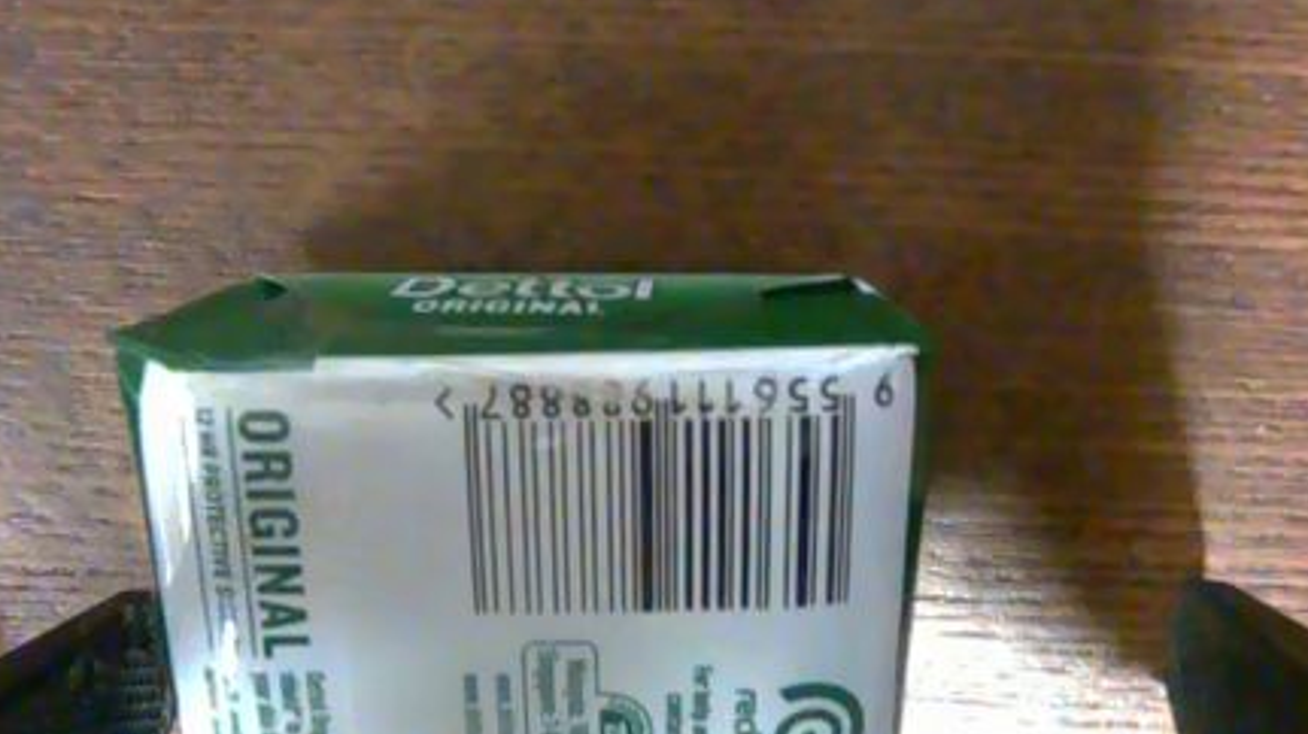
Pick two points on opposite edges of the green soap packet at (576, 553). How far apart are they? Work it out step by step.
Actual size ≈ 5.3 cm
Edges: (153, 553), (914, 553)
Size in the image = 914 - 153 = 761 px
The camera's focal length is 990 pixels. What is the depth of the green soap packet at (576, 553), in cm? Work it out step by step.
Depth = focal length · actual size / size in the image = 990 · 5.3 / 761 = 6.9 cm
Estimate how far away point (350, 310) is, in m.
0.074
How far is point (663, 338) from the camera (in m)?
0.068
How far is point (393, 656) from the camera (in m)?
0.068
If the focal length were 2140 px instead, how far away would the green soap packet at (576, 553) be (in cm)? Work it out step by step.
Depth = focal length · actual size / size in the image = 2140 · 5.3 / 761 = 14.9 cm
